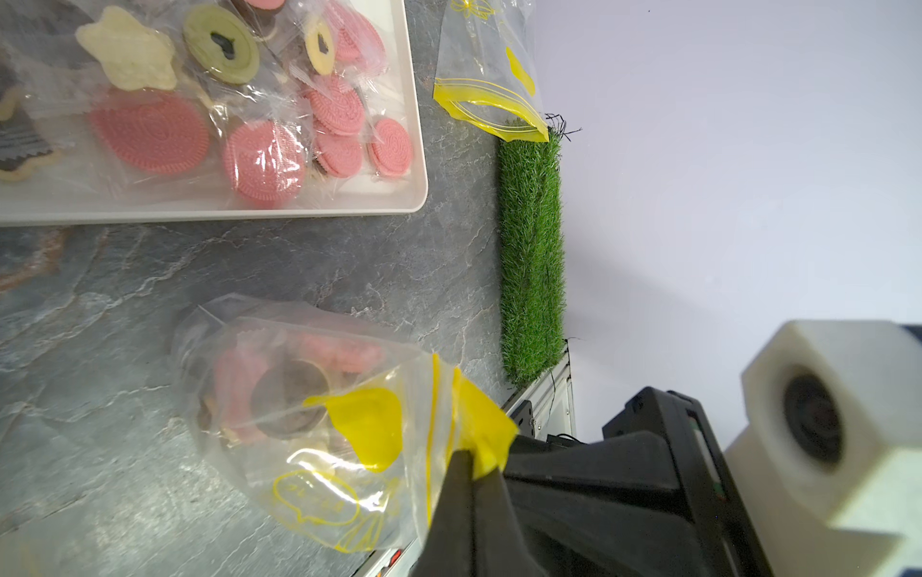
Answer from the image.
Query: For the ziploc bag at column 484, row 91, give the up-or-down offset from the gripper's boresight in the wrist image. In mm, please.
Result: 105 millimeters up.
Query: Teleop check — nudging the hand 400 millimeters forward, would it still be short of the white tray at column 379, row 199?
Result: No.
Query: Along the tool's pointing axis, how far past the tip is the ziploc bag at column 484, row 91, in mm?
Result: ~352 millimeters.
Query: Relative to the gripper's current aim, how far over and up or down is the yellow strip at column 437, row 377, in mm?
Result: 8 millimeters left, then 19 millimeters up.
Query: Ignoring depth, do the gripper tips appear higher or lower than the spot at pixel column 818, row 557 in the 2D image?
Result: Higher.
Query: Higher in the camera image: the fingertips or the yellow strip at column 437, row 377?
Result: The yellow strip at column 437, row 377.
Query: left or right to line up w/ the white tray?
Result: Left.
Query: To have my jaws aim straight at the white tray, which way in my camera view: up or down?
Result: Up.
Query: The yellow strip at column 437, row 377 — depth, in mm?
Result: ~99 millimeters.
